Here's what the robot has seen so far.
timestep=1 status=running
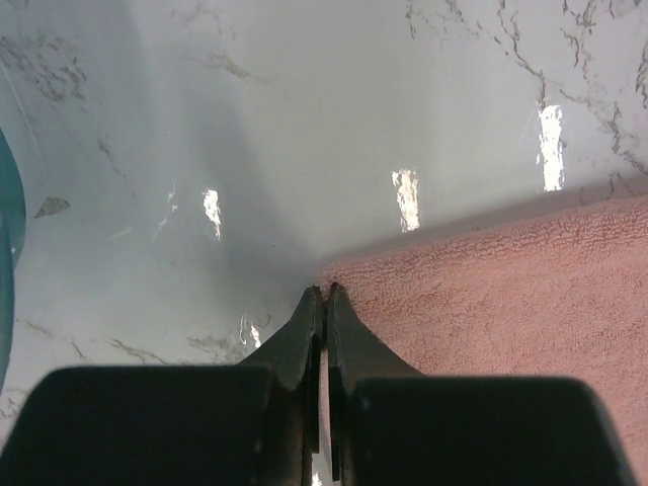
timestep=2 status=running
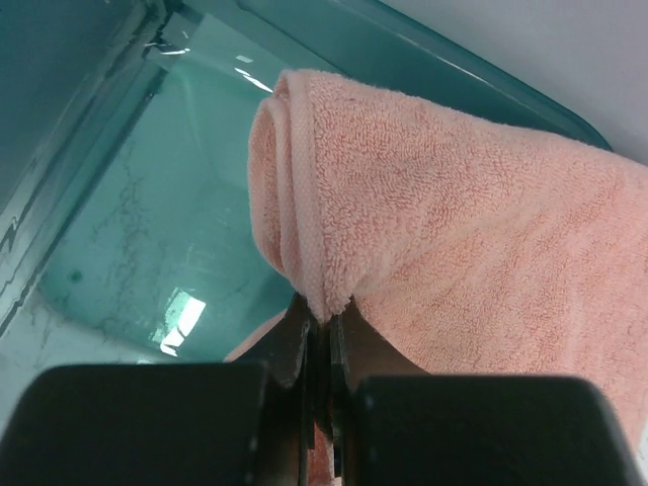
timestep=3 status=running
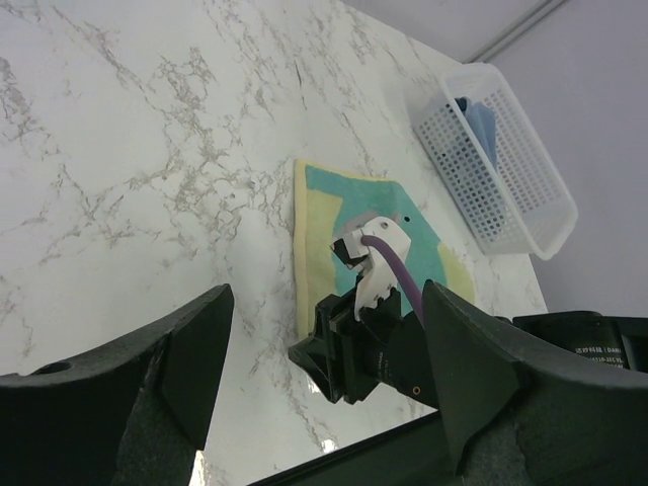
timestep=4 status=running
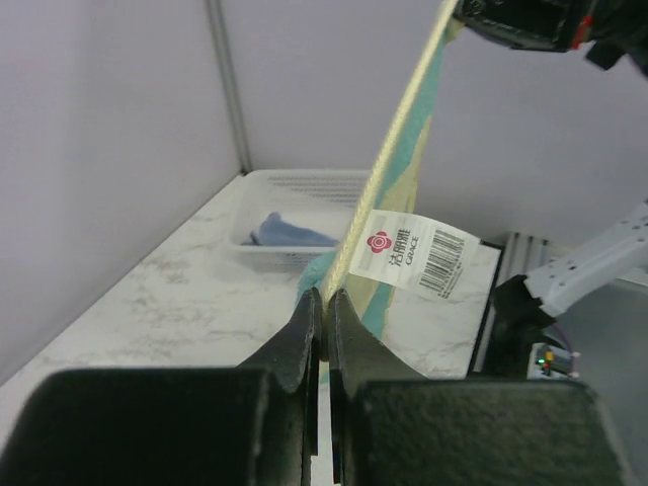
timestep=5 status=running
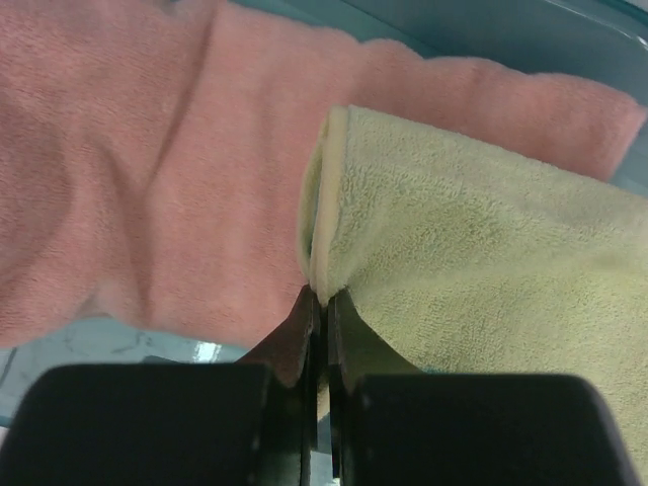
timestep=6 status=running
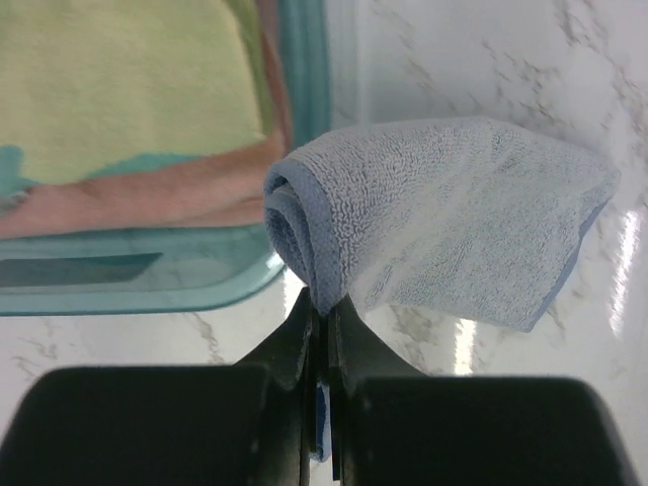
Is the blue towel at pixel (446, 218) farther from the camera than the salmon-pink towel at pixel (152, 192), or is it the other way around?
the salmon-pink towel
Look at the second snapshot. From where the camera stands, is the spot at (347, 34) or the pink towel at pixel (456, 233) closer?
the pink towel at pixel (456, 233)
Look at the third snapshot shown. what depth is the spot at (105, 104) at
15.3 in
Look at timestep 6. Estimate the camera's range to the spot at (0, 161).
9.7 in
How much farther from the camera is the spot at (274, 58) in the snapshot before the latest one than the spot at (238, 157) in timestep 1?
3.1 in
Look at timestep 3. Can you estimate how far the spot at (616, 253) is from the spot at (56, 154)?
35.1 in
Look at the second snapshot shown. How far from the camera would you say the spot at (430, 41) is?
8.1 in
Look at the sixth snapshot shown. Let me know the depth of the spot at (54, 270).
10.7 in
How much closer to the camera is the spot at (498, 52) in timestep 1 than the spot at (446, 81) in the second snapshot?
3.4 in
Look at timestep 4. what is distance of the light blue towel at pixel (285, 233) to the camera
29.7 in
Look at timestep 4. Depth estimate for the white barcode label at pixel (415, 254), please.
5.6 in
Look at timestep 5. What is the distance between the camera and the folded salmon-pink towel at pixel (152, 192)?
8.2 in
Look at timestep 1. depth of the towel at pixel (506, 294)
6.3 in
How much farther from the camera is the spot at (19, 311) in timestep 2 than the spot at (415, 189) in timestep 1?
3.4 in
